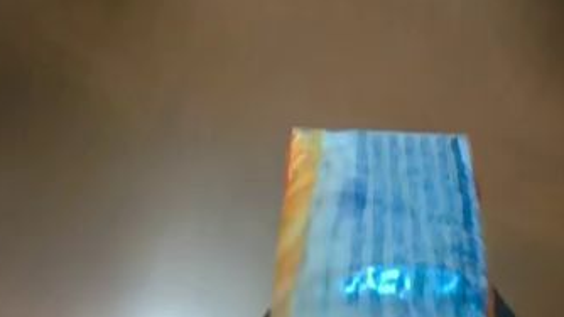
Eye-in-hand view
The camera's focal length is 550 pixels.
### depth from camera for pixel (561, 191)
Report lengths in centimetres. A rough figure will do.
~39 cm.

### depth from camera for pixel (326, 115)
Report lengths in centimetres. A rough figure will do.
~41 cm.

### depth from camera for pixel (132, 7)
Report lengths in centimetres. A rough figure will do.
~42 cm.

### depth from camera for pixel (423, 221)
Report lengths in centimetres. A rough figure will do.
~7 cm.

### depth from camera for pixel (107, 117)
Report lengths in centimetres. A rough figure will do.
~43 cm.

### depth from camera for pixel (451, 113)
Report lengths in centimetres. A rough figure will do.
~40 cm.

